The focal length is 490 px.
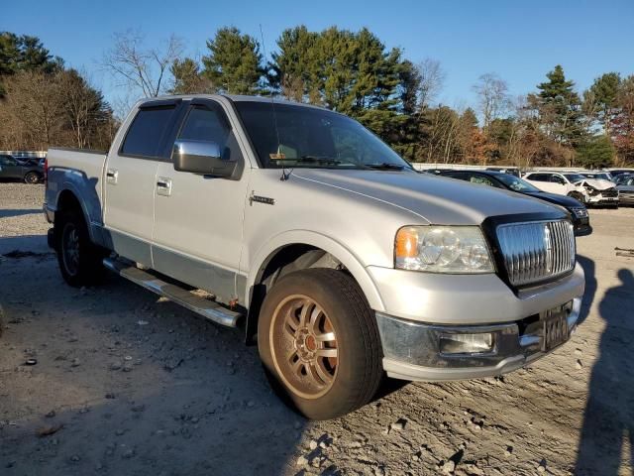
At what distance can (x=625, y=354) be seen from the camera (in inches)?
172

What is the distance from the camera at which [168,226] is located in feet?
13.2

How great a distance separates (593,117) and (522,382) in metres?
70.9

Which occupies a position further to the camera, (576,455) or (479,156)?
(479,156)

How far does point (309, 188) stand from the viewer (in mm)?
3012

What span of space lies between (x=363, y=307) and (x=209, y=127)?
2.11m

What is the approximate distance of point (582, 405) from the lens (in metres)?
3.39

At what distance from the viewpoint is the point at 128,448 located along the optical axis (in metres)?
2.63

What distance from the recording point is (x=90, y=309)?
495 cm

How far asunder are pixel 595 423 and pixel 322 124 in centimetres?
295

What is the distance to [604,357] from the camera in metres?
4.28

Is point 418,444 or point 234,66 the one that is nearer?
point 418,444

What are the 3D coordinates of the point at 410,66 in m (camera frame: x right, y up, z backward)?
(9.92, 18.11, -52.31)

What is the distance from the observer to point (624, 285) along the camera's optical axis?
7.04 metres

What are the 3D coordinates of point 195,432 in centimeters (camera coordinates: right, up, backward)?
(-69, -111, -282)

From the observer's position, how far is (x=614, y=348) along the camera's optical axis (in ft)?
14.8

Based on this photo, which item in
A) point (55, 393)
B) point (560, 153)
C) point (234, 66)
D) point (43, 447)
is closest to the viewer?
point (43, 447)

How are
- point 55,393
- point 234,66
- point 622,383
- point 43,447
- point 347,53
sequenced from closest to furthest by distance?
point 43,447
point 55,393
point 622,383
point 234,66
point 347,53

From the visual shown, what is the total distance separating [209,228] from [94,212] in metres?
2.06

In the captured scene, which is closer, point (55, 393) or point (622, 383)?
point (55, 393)

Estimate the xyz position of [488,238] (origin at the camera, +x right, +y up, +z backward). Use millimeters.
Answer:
(908, -3, -2607)

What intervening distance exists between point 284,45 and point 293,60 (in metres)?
4.01

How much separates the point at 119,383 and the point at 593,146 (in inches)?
2593
